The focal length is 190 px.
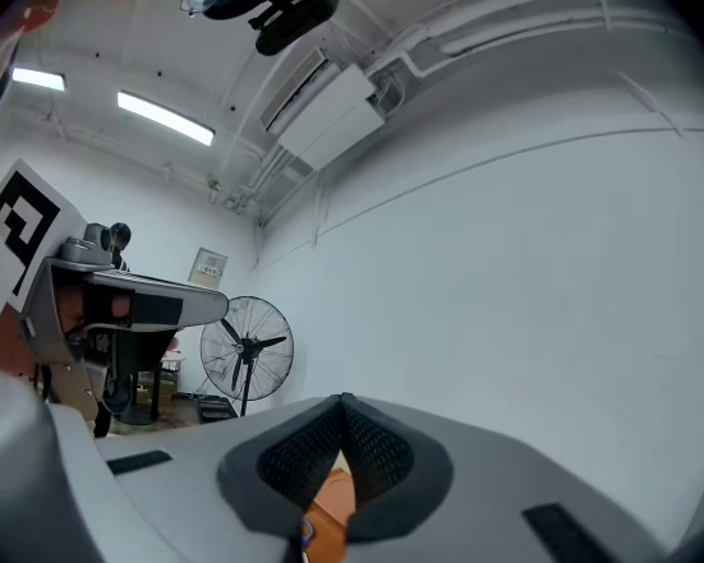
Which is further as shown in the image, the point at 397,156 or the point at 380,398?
the point at 397,156

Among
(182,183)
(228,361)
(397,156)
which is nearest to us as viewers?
(228,361)

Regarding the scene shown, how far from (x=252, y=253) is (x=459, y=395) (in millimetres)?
3082

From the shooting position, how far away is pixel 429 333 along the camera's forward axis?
2.417 feet

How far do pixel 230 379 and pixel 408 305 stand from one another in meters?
1.303

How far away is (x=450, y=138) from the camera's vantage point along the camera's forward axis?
3.367 feet

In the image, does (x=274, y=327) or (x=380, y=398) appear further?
(x=274, y=327)

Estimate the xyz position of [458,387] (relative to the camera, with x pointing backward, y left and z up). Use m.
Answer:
(-0.583, -0.384, -0.372)

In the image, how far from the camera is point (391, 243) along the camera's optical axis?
106.1cm

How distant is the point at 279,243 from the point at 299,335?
4.677 ft

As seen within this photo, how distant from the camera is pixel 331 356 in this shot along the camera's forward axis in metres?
1.064

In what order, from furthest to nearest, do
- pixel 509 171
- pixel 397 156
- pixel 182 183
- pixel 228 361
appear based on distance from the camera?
pixel 182 183 > pixel 397 156 > pixel 228 361 > pixel 509 171

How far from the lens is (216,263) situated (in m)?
2.419

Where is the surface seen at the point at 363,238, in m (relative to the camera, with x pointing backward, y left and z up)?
(-1.244, -0.075, 0.282)

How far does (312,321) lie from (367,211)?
0.854 m

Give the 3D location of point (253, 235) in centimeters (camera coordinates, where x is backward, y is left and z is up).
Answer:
(-286.9, 156.2, 75.7)

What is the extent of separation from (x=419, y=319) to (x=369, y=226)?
0.705 metres

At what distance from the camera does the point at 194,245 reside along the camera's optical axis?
7.325 ft

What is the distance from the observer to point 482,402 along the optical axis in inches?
19.93

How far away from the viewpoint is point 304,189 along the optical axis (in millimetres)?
2265

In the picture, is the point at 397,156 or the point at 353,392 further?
the point at 397,156

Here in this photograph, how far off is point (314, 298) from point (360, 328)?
515 millimetres

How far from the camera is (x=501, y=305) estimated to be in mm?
588
